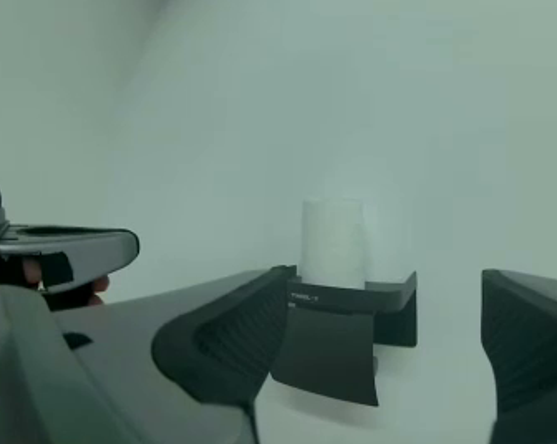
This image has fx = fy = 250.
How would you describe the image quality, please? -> Soft and hazy, with a greenish tint.
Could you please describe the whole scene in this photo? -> A gripper's dark, ridged jaws reach in from the lower part of the view, in front of a plain, pale surface. Between them are a white cylindrical object and a dark, angular piece with small light lettering on it. At the left edge, some fingers can be seen by a grey and black device.
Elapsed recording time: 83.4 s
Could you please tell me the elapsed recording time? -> The elapsed recording time is 83.4 s.
I want to know how far point (445,77) is from the roll @ (334,239). Reply in plain English. -> My estimate is 28.5 centimetres.
